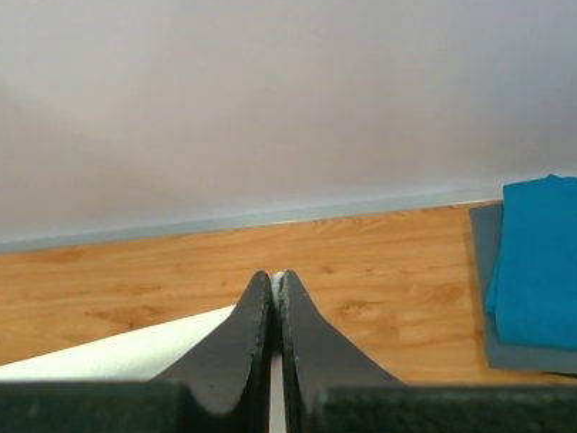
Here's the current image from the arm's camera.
> How far is point (267, 50) away from the folded dark grey t-shirt at (524, 359)?
42.9 cm
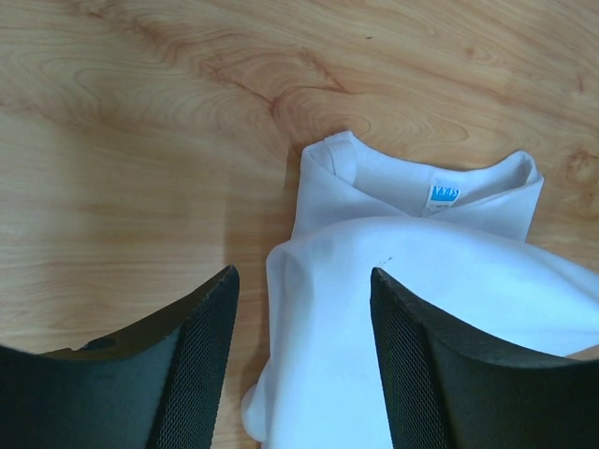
> How far is point (461, 396) away from the white t-shirt at (421, 282)?
12.9 cm
